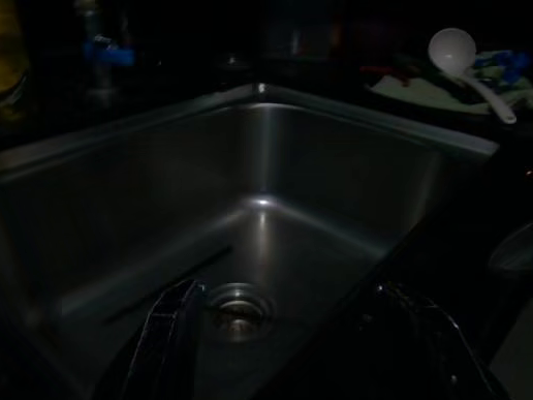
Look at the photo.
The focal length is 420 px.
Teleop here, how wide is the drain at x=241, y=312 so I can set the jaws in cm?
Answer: ~8 centimeters
